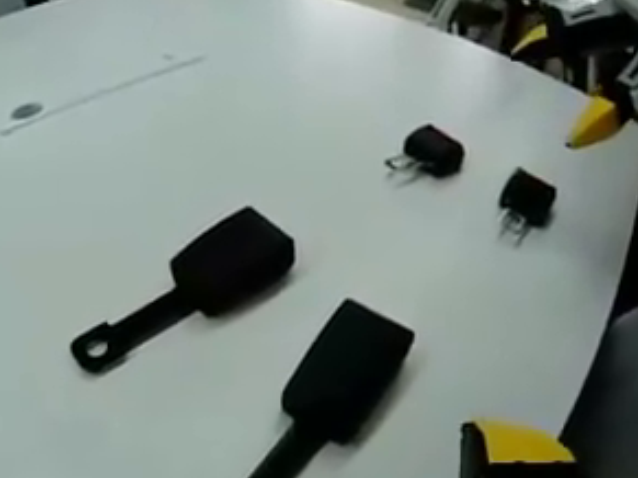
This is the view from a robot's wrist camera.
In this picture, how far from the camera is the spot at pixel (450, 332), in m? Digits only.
0.304

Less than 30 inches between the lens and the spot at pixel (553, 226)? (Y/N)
Y.

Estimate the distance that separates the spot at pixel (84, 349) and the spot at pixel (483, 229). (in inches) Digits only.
12.6

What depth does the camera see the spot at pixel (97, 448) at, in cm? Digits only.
21.4

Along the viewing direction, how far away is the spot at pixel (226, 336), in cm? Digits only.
28.1

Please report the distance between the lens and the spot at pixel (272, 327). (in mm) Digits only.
291

